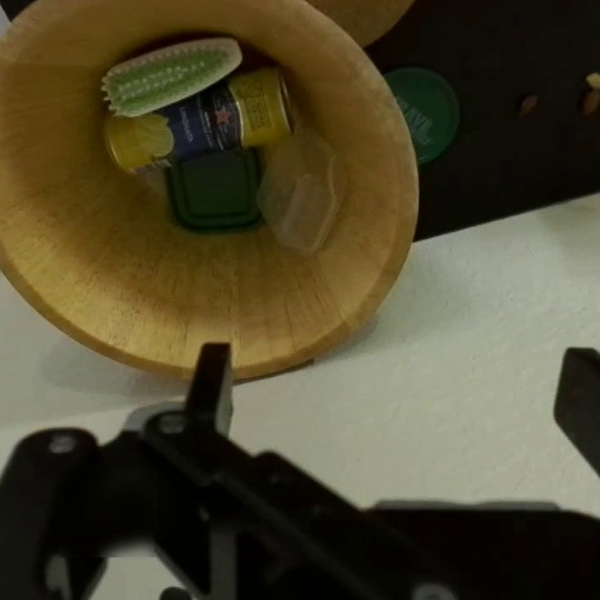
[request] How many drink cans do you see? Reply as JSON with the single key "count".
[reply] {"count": 1}
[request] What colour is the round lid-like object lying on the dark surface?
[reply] Dark green
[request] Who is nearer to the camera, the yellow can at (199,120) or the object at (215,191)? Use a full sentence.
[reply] For the yellow can at (199,120) versus the object at (215,191), closer to the camera is the yellow can.
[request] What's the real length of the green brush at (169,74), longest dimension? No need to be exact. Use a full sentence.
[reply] Based on the photo, the length of the green brush at (169,74) is estimated at 107 mm.
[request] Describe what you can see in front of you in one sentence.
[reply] A wooden bowl holding a brush, a drink can, a dark green square item and a translucent plastic piece sits partly on a dark surface, with black gripper parts in the foreground.
